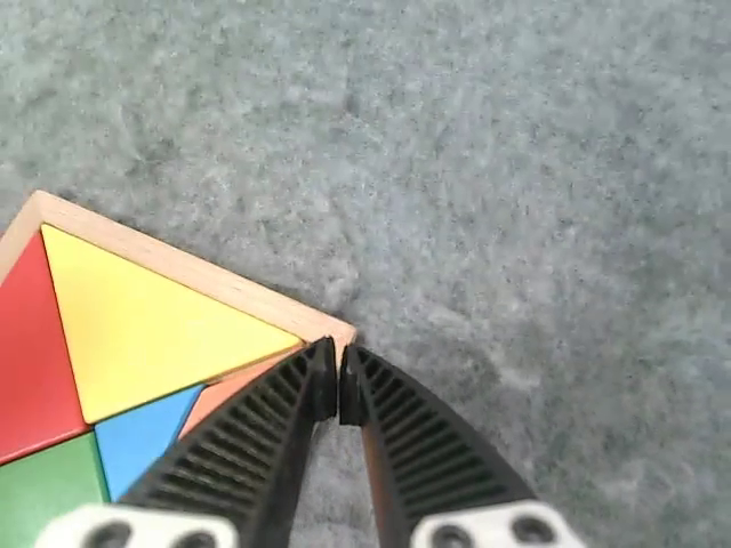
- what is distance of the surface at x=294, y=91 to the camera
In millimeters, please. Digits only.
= 200
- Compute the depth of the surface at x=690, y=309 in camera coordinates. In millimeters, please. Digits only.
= 172
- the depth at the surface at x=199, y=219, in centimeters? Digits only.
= 18.3
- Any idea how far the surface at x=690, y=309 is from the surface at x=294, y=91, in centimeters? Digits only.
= 16.2
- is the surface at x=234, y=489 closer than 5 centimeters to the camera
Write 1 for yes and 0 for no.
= 0
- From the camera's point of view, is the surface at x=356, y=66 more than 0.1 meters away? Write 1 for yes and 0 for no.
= 1
